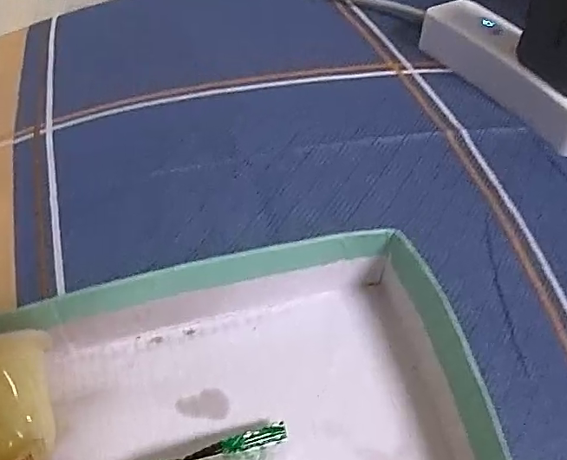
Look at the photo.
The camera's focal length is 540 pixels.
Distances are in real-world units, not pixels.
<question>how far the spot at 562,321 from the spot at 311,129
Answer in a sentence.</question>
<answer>The vector from the spot at 562,321 to the spot at 311,129 has a length of 145 mm.</answer>
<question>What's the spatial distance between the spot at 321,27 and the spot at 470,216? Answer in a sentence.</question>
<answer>The segment joining the spot at 321,27 and the spot at 470,216 has a length of 170 mm.</answer>
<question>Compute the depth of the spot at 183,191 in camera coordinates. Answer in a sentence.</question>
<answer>The camera sees the spot at 183,191 at a depth of 236 mm.</answer>
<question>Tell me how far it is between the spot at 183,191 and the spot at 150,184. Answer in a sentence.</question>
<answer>The direct distance between the spot at 183,191 and the spot at 150,184 works out to 17 mm.</answer>
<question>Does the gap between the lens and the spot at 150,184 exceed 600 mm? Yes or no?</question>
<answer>No.</answer>
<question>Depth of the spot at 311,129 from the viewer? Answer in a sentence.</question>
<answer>The image puts the spot at 311,129 at a depth of 265 mm.</answer>
